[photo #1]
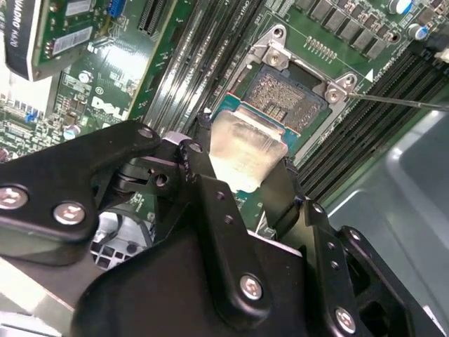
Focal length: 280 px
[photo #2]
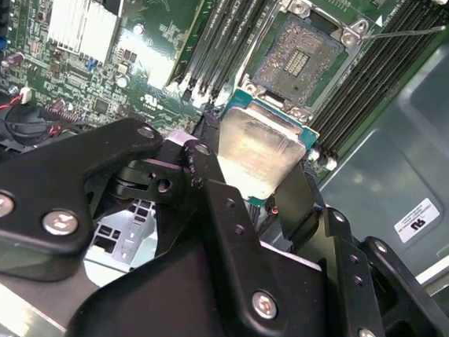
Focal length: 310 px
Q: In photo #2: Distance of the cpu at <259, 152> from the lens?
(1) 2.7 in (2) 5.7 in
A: 2
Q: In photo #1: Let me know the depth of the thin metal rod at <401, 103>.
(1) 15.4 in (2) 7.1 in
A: 2
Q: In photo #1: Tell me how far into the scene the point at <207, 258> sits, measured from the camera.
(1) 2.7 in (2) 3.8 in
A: 1
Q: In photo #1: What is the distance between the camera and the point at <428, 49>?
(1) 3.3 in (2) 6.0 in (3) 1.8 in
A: 2
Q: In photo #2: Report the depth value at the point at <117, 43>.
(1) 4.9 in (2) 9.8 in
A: 2
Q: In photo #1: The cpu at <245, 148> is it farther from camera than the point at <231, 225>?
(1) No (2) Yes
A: 2
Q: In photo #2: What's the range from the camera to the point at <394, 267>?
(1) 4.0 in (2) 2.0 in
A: 1
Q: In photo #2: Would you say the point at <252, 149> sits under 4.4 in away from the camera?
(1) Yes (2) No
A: 2
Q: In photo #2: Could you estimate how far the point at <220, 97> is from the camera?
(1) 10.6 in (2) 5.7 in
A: 1
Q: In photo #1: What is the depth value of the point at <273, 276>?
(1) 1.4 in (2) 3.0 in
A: 2
